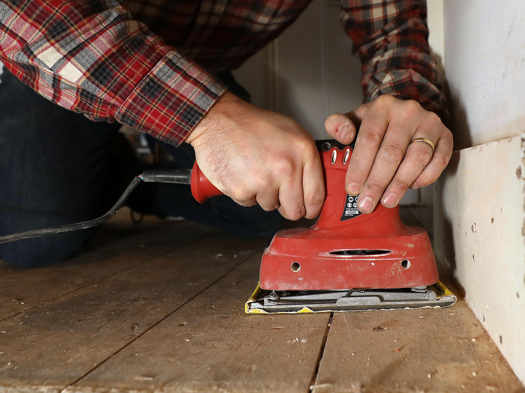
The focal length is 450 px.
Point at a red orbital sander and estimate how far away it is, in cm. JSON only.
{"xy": [344, 256], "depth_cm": 47.5}
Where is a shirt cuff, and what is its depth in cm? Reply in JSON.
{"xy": [171, 99], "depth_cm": 45.0}
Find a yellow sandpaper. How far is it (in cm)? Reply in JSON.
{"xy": [310, 310], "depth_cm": 45.8}
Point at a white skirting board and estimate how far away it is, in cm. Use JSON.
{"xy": [509, 250], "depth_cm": 33.3}
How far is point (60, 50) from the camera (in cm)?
43.7
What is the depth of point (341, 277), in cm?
47.3
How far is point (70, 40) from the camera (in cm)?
43.4
